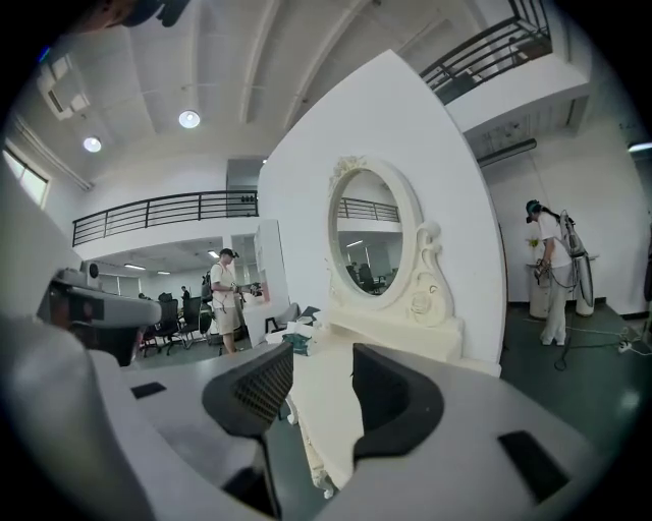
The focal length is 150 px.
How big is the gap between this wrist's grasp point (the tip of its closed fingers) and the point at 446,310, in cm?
42.4

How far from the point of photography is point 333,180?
0.714 metres

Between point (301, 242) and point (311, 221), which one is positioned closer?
point (311, 221)

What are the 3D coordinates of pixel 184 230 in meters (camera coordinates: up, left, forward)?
(0.803, 3.397, 2.871)

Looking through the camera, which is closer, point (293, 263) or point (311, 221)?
point (311, 221)

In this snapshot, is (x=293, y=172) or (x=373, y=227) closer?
(x=373, y=227)

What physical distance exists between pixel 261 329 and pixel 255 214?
2981mm

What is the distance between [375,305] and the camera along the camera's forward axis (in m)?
0.594

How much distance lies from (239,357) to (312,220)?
1037 millimetres

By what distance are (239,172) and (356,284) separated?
4.999 m

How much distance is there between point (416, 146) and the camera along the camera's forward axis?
379 millimetres

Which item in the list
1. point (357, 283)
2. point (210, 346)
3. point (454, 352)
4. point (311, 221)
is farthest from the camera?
point (210, 346)

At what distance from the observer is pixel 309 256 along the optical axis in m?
1.170

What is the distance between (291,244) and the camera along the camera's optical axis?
4.966 ft

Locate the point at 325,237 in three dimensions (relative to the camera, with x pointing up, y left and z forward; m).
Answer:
(0.147, 0.007, 0.849)

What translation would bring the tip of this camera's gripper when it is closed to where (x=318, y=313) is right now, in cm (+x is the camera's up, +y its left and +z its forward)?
(-24.2, 4.2, 77.1)

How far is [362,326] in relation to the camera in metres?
0.589

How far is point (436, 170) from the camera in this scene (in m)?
0.350

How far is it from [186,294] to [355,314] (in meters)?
5.498

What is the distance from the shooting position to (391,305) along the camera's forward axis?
20.80 inches

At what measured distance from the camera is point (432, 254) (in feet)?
1.278

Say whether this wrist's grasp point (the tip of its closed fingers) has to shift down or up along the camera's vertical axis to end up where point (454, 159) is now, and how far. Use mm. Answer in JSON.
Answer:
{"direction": "up", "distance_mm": 341}

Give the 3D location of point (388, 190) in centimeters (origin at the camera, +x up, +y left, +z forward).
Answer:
(26.6, -22.5, 50.6)

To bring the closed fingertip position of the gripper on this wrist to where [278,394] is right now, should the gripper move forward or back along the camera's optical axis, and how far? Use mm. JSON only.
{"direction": "back", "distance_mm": 25}

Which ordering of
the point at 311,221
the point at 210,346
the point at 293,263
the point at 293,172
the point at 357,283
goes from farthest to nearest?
the point at 210,346 → the point at 293,263 → the point at 293,172 → the point at 311,221 → the point at 357,283

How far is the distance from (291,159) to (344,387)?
5.460 ft

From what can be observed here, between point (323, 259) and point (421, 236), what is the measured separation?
0.651m
